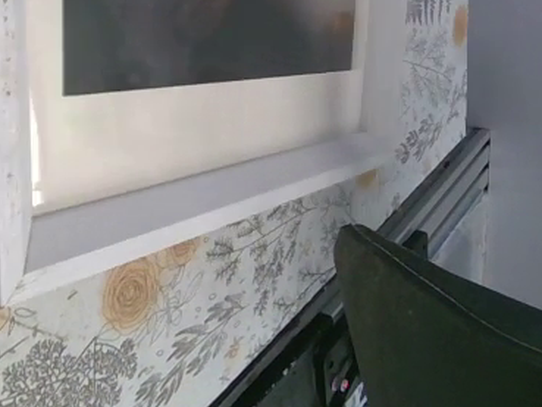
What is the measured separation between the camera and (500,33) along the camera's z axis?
2.357 feet

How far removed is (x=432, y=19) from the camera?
577 millimetres

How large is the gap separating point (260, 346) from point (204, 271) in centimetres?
9.3

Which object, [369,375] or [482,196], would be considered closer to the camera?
[369,375]

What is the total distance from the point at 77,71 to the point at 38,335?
4.52 inches

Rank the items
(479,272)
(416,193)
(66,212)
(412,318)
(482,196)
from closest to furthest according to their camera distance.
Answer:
(412,318)
(66,212)
(416,193)
(482,196)
(479,272)

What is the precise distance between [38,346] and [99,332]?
3.5 centimetres

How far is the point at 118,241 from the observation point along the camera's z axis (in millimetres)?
264

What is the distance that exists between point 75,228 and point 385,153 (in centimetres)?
31.7

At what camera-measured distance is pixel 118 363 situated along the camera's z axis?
312 millimetres

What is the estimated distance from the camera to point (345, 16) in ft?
1.41

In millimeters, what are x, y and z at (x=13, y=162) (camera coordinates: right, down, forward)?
(-91, -14, 213)

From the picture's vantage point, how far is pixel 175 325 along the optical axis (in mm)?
345

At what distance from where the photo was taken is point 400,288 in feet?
0.38

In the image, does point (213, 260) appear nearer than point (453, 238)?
Yes

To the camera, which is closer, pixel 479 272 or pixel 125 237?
pixel 125 237

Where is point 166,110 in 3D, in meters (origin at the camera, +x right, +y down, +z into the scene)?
(-0.051, -0.045, 0.303)

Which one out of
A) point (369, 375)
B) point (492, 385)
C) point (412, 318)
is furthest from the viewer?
point (369, 375)

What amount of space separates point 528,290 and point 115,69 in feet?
2.36

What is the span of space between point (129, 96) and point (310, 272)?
9.05 inches

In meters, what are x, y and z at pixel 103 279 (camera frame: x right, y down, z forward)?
(-0.079, 0.036, 0.291)

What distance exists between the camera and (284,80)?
380 mm

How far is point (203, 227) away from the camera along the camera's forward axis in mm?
312
